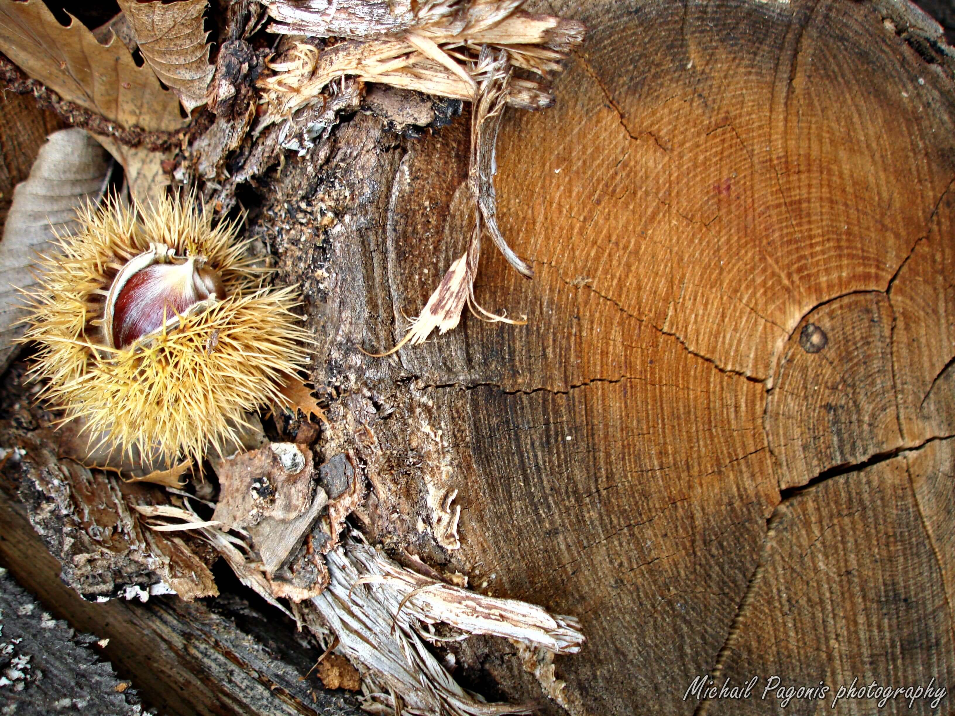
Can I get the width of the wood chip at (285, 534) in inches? approx. 0.4 inches
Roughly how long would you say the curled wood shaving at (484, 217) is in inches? approx. 2.4 inches
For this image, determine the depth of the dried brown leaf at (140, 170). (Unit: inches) approx. 8.3 inches
